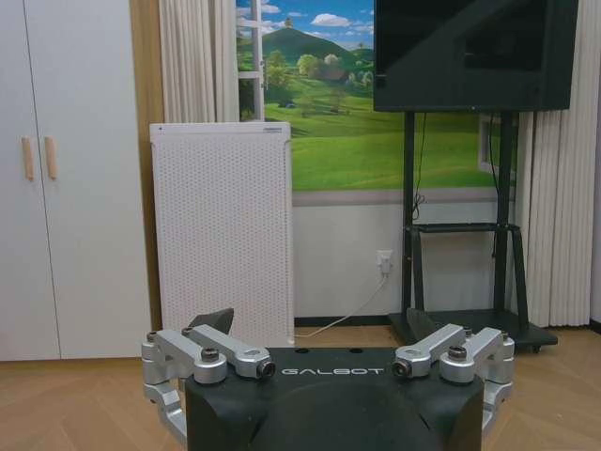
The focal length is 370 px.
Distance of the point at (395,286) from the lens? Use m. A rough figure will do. 2.13 meters
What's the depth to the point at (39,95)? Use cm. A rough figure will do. 148 centimeters
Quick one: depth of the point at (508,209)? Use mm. 1970 millimeters
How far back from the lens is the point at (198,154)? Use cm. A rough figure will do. 149 centimeters
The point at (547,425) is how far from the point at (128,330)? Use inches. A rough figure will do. 65 inches
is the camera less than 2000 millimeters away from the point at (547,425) yes
